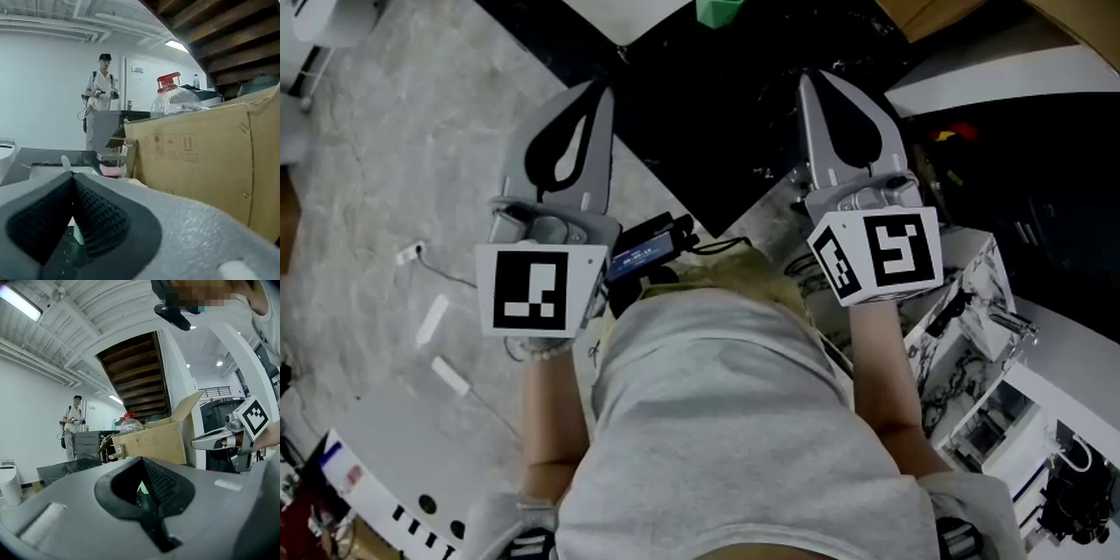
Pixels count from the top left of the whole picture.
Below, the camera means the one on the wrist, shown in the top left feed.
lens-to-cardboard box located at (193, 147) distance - 39 cm.
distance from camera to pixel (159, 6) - 145 cm.
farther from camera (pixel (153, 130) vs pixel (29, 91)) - Pixel (29, 91).
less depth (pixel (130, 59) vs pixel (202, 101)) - Pixel (202, 101).
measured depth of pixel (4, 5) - 105 cm.
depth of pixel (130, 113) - 101 cm.
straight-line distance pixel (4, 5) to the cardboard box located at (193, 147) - 295 cm.
